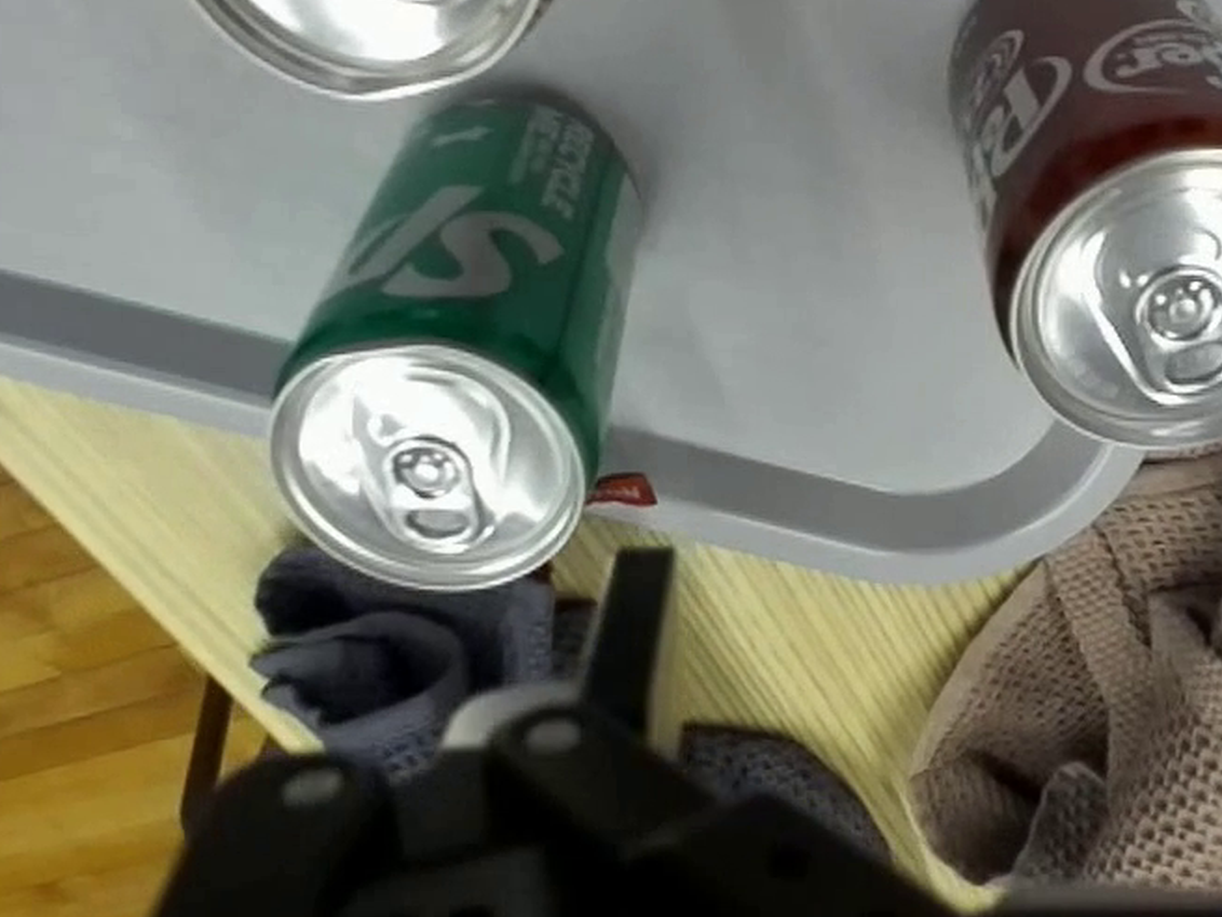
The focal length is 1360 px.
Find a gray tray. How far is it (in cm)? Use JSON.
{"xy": [796, 289], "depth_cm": 32.9}
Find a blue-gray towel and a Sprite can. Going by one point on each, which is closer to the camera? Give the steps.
Blue-gray towel: pixel (386, 653), depth ~ 36.4 cm
Sprite can: pixel (461, 327), depth ~ 22.1 cm
Compare the depths: 22.1 < 36.4
Closer to the camera: Sprite can
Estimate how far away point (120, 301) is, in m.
0.33
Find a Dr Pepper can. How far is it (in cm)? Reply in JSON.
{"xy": [1168, 198], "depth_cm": 20.3}
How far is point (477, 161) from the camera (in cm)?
26.6
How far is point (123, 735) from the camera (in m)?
1.49
